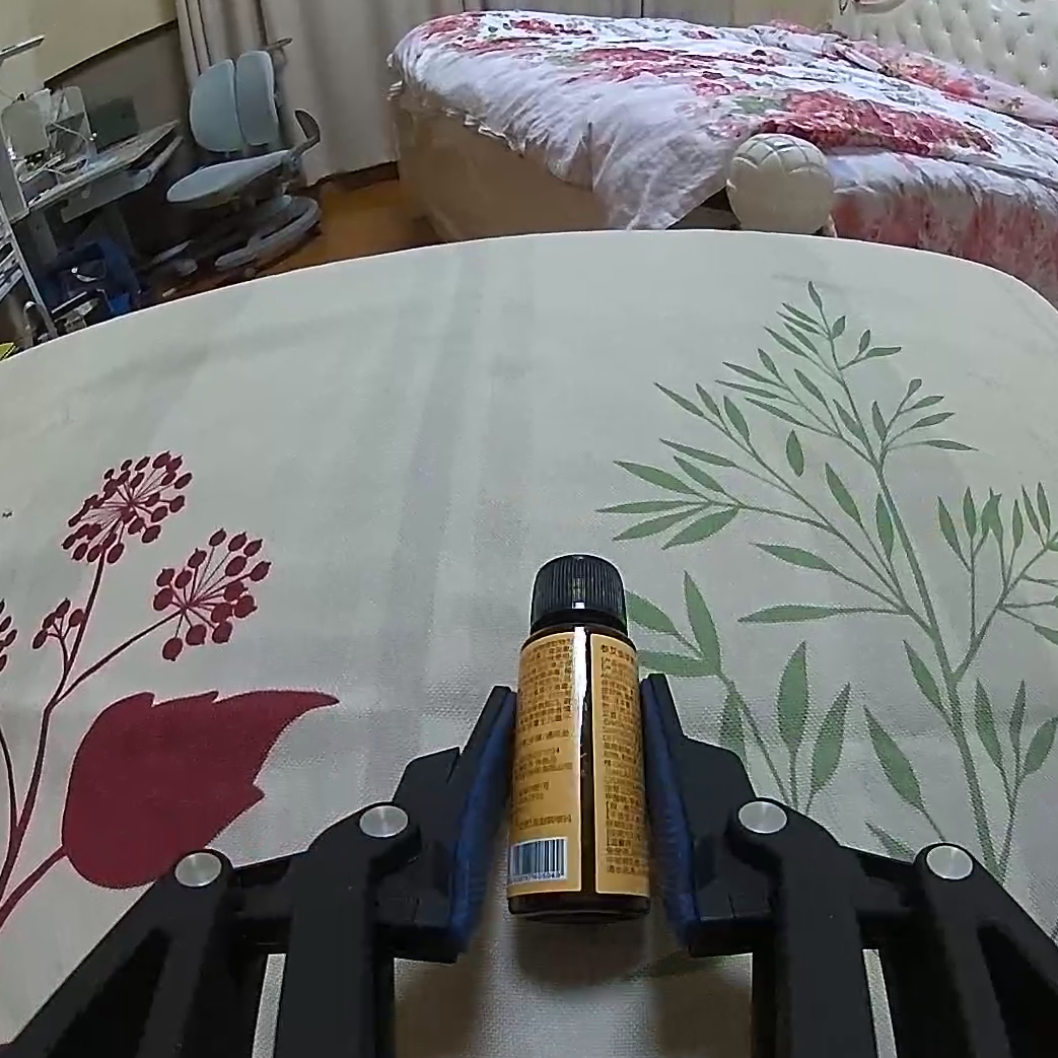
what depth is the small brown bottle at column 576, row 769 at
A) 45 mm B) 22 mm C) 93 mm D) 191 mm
C) 93 mm
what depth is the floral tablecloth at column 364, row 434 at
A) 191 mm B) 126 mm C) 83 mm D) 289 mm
A) 191 mm
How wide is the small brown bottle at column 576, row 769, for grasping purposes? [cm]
2.1 cm.
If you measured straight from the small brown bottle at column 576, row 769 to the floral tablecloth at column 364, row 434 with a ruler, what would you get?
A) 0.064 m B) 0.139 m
B) 0.139 m
